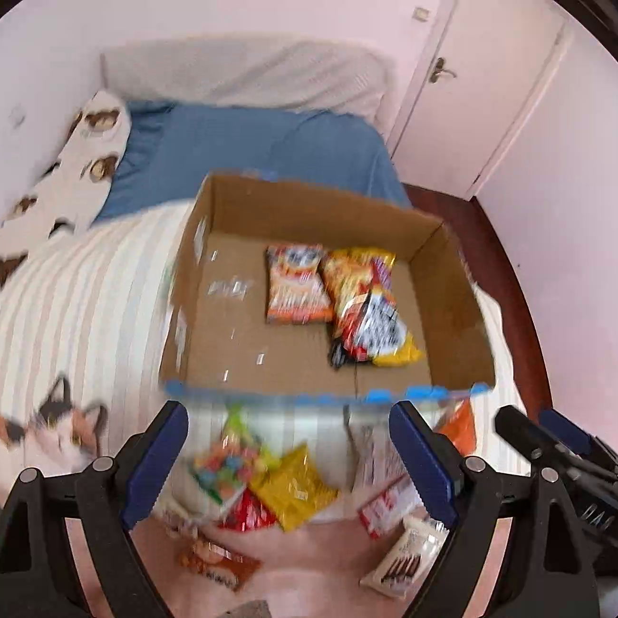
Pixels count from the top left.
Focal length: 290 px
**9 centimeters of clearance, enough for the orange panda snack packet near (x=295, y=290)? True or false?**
True.

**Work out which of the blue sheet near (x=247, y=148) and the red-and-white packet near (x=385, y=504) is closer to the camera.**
The red-and-white packet.

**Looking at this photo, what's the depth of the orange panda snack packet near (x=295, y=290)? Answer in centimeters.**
34.4 centimeters.

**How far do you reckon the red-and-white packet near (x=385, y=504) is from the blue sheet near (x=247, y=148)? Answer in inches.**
49.5 inches.

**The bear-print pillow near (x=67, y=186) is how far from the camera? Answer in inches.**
30.5 inches.

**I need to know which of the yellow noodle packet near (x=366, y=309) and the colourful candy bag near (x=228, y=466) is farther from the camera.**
The yellow noodle packet.

